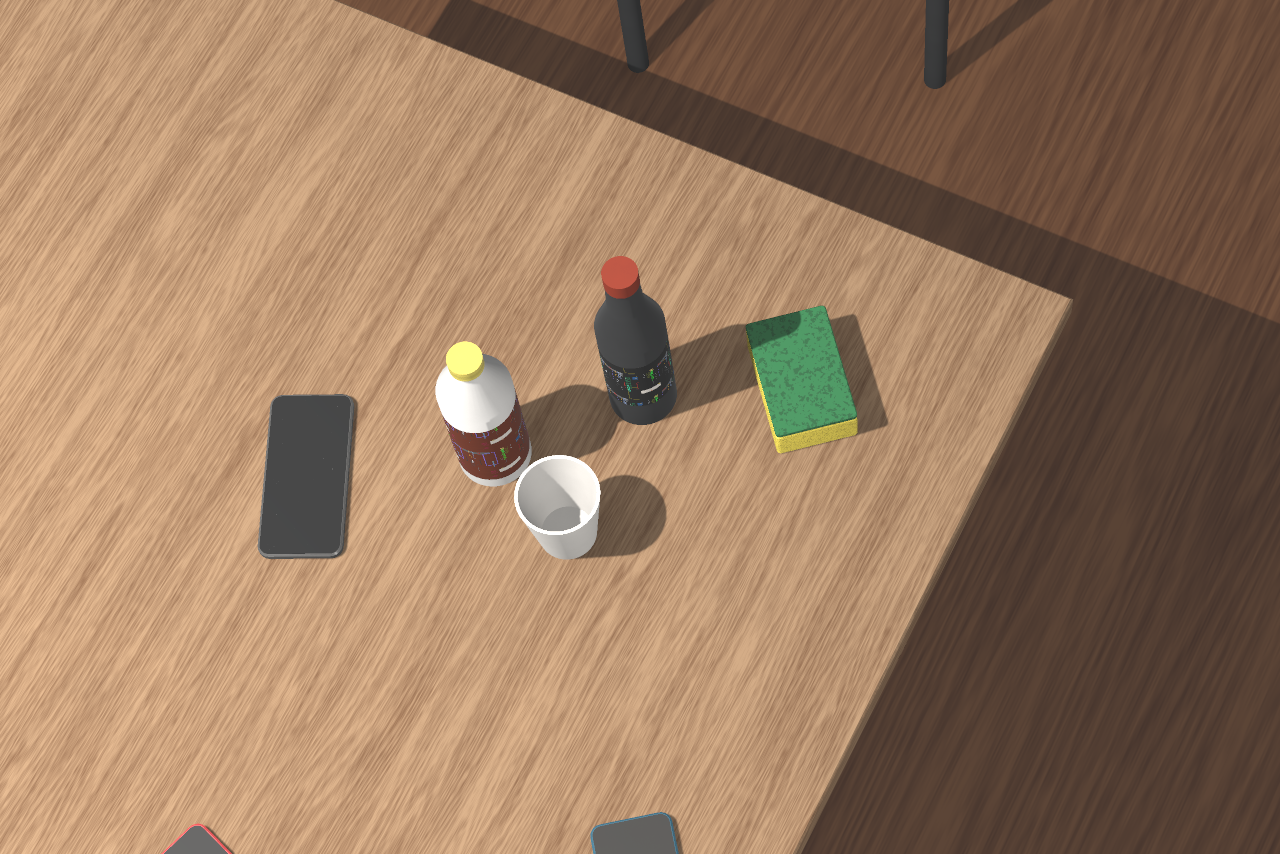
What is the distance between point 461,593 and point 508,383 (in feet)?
0.652

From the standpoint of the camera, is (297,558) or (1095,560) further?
(1095,560)

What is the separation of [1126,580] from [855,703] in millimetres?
952

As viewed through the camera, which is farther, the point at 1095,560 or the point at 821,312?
the point at 1095,560

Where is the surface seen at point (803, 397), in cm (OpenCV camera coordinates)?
(14.1, -2.5, 230.1)

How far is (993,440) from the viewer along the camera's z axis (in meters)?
2.314

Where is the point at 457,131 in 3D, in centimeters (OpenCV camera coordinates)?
(-17.0, -27.5, 248.8)

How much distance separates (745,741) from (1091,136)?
1368 mm

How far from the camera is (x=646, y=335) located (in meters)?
2.212

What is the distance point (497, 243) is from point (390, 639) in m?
0.389

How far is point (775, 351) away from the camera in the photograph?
7.618 ft

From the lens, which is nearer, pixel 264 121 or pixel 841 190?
pixel 264 121

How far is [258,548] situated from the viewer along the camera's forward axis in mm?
2322

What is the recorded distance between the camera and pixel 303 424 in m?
2.367

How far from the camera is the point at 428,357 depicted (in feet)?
7.851

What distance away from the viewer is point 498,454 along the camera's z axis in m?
2.278

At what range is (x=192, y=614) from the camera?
2.309 metres
